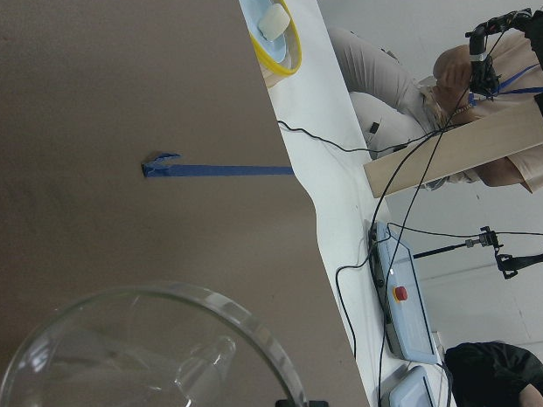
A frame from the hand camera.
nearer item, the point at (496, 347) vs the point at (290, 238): the point at (290, 238)
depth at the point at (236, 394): 236 mm
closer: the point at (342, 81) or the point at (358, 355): the point at (358, 355)
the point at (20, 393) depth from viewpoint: 180 mm
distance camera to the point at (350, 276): 763 mm
